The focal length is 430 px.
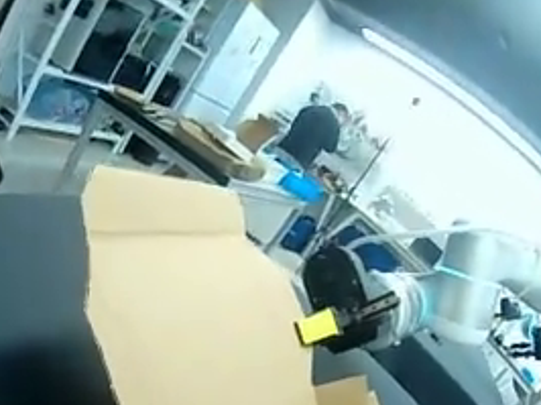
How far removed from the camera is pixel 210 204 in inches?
12.81

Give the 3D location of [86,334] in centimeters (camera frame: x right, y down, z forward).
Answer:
(-16.6, 12.0, 35.1)

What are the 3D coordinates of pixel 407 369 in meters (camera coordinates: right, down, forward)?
(0.434, 0.460, 1.170)

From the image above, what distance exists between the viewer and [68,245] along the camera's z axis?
0.468 metres

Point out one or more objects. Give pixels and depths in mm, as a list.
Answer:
- box [186, 320]: 238 mm

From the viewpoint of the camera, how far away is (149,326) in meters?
0.209

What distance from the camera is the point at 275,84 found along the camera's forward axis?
4848mm

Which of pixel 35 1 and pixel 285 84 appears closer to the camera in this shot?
pixel 35 1

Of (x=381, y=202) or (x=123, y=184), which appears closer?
(x=123, y=184)

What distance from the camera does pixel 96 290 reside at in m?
0.191

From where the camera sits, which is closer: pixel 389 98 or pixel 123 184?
pixel 123 184

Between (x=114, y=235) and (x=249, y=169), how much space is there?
4.595 feet

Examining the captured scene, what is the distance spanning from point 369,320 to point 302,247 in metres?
3.964

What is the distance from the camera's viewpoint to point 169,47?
3408 millimetres

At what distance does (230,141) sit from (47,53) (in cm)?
163.8

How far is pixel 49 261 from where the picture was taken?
41.6 cm

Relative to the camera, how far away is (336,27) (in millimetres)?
5055

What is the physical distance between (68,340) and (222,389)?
176mm
